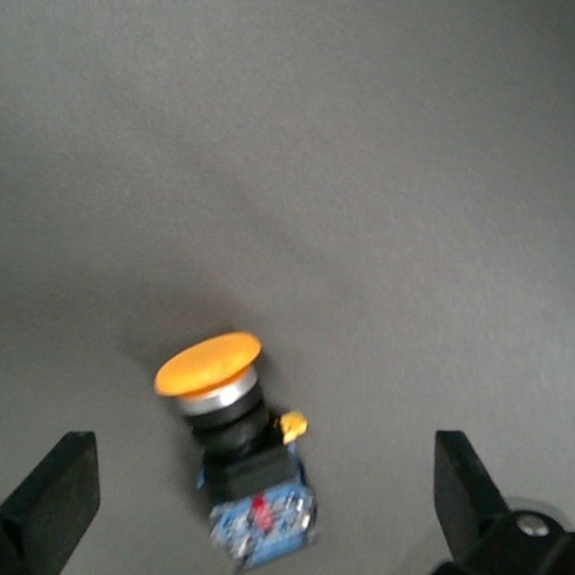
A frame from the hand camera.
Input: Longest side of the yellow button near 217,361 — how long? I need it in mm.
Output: 39
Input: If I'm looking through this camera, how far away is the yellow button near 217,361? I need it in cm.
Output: 20.0
